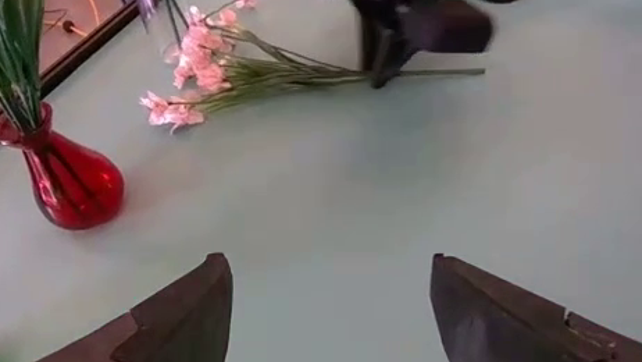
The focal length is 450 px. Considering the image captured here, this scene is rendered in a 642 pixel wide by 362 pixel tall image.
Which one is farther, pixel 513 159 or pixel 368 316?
pixel 513 159

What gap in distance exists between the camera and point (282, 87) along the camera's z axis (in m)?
0.44

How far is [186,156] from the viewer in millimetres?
403

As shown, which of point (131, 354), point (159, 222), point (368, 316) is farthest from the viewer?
point (159, 222)

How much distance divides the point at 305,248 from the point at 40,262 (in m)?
0.22

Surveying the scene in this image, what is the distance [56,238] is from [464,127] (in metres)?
0.35

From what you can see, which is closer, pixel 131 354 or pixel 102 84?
pixel 131 354

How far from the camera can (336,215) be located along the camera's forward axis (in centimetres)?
34.1

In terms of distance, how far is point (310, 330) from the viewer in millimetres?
285

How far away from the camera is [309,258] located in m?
0.32

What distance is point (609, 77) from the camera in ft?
1.31

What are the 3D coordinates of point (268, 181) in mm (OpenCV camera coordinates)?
(-44, 1, 372)

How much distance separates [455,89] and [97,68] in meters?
0.40

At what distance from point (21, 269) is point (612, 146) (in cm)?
46.9

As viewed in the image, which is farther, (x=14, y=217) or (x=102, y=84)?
(x=102, y=84)

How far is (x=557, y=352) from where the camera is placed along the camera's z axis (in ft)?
0.21

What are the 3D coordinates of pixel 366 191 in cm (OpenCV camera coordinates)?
(3.4, 0.8, 35.3)

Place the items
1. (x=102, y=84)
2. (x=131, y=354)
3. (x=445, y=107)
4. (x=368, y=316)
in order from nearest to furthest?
1. (x=131, y=354)
2. (x=368, y=316)
3. (x=445, y=107)
4. (x=102, y=84)

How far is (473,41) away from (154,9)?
0.32 meters

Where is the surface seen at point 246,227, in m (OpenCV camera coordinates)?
(-0.058, 0.036, 0.344)

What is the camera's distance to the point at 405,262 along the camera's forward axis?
1.013 ft

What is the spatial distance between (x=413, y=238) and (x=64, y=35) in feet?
1.67

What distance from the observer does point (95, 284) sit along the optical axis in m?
0.33
